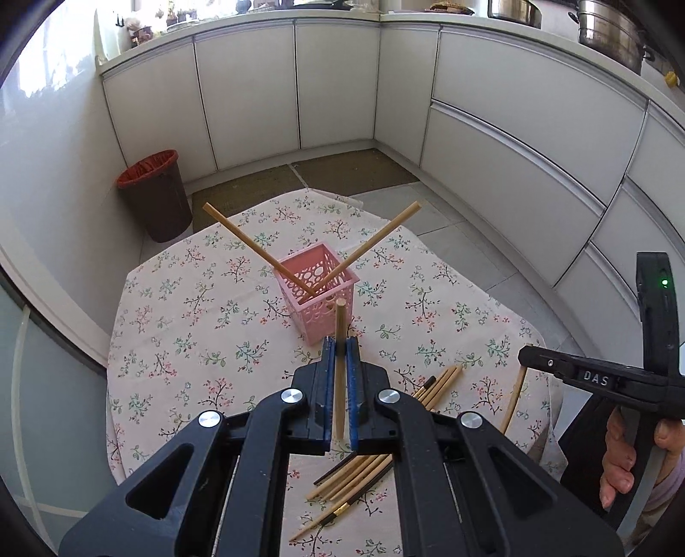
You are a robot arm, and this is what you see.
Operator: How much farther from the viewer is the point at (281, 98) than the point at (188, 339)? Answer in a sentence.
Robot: I'd say 22.2 inches.
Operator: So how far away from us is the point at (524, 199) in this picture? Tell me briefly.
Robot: 24.8 inches from the camera.
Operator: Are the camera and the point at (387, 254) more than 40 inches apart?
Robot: no
